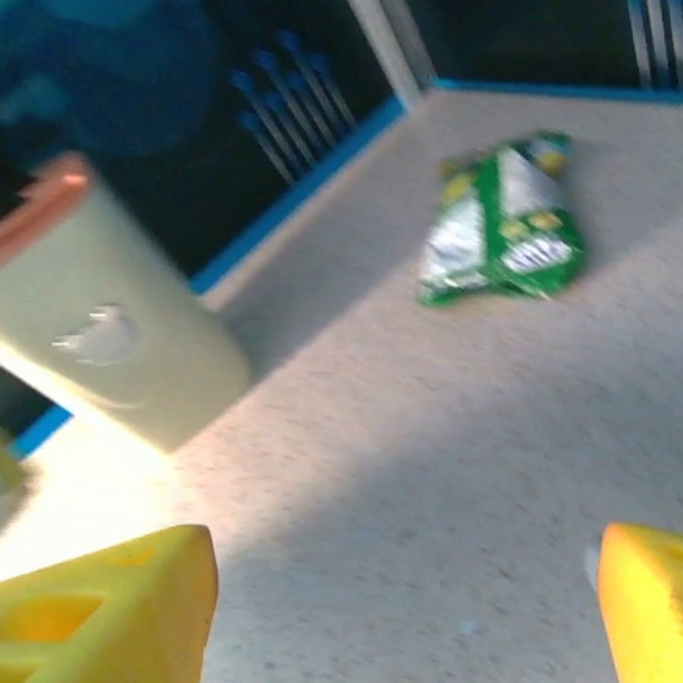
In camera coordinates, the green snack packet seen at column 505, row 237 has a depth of 45 cm.
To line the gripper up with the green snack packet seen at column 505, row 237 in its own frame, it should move 8 cm to the right and 7 cm down.
